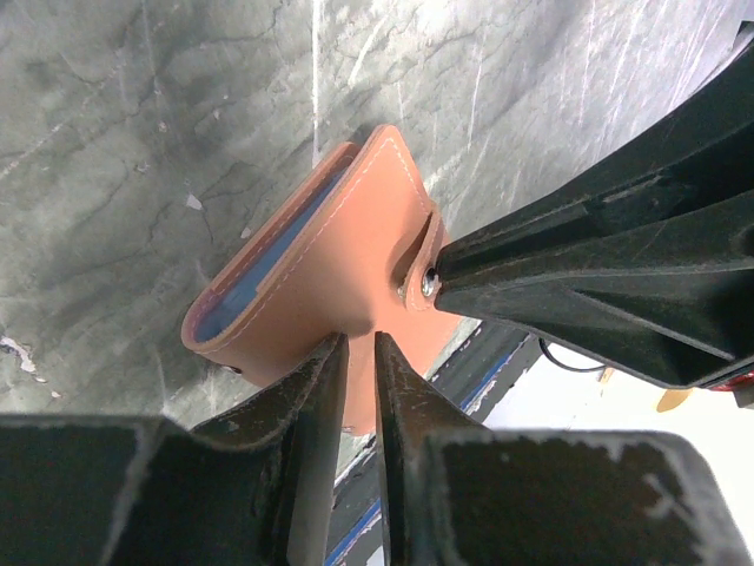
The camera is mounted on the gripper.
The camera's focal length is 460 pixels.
[request] Sighting down the gripper, is the card holder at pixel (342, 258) within 0.02 m of that line? Write 1 for yes and 0 for no.
[reply] 0
[request] How far into the scene is the card holder, counting from the camera (m)?
[reply] 0.129
